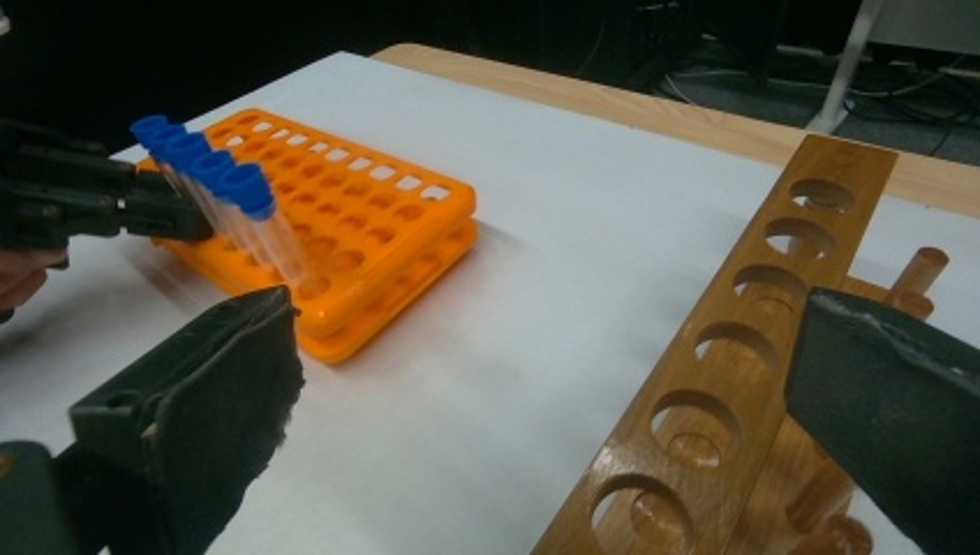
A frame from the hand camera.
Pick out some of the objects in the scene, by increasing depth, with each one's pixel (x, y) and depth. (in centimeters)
wooden test tube rack: [708, 459], 19.1 cm
test tube with blue cap: [250, 190], 19.2 cm
orange test tube rack: [373, 230], 27.2 cm

